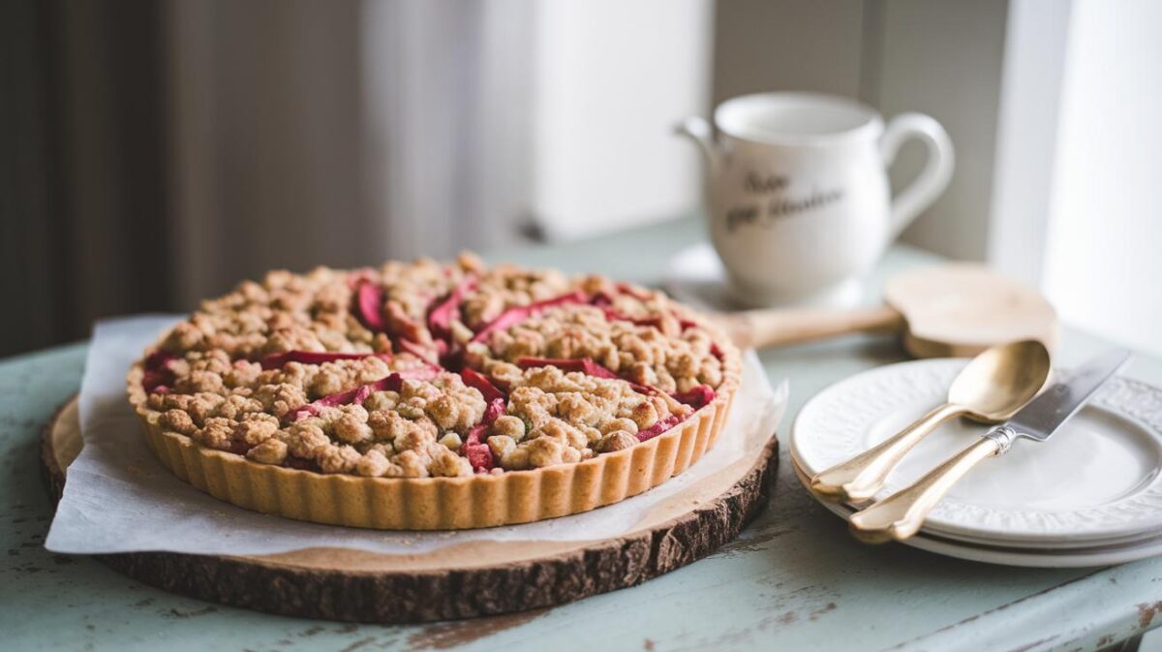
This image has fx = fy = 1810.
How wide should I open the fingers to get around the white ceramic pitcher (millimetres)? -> 134
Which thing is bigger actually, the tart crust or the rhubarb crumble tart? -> rhubarb crumble tart
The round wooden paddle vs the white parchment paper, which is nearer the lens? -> white parchment paper
